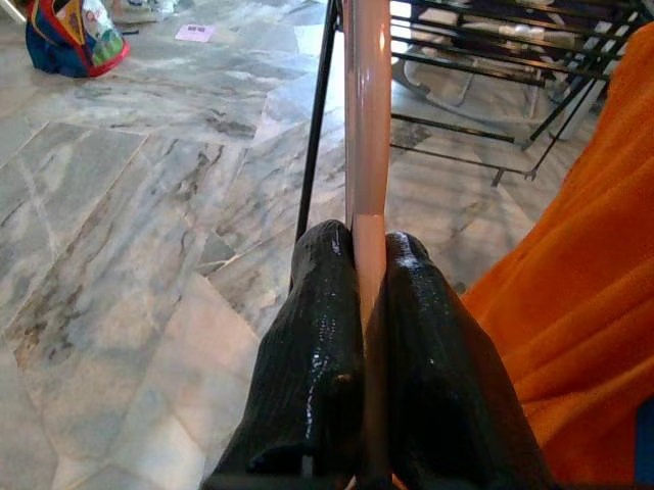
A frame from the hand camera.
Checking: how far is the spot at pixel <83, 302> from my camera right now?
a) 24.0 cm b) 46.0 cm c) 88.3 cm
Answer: c
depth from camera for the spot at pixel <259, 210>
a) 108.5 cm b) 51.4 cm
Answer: a
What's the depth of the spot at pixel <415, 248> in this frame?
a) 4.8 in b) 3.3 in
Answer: b
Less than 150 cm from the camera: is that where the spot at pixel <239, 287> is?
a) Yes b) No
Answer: a
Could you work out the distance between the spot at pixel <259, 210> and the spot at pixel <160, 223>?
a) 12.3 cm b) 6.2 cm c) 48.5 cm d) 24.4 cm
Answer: d
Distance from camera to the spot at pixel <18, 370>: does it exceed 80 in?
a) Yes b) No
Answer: b
